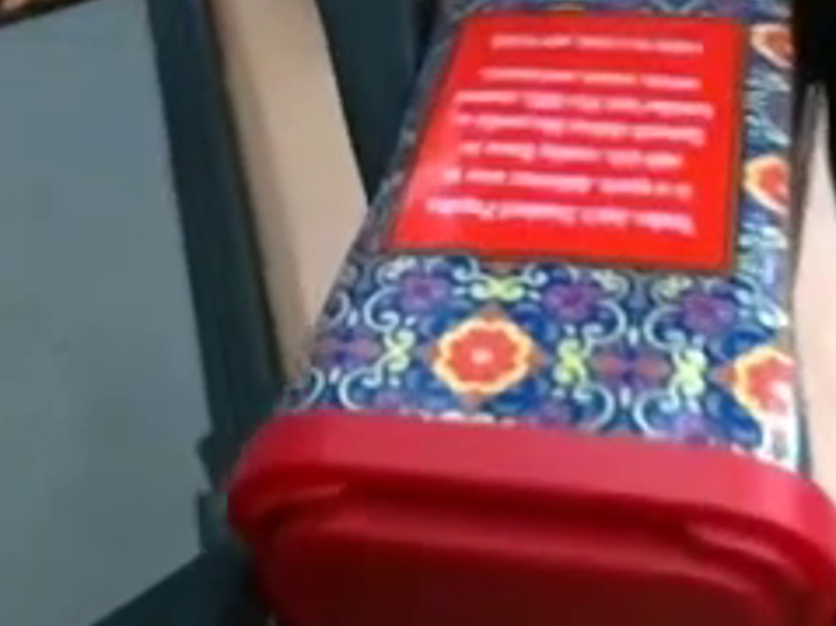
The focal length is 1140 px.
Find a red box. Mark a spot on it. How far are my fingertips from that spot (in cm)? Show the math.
Where the fingertips would meet: at (525, 593), depth ≈ 10.9 cm
Red box: at (536, 515), depth ≈ 7.9 cm
Ahead = object depth − fingertip depth = 7.9 − 10.9 = -3.0 cm
Right of the fingertips ≈ -0.2 cm
Down from the fingertips ≈ -1.0 cm
Straight-line distance = √(ahead² + right² + down²) = √((-3.0)² + (-0.2)² + (-1.0)²) = 3.2 cm
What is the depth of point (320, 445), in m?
0.082
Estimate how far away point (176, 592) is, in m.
0.090
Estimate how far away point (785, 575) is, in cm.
7.5
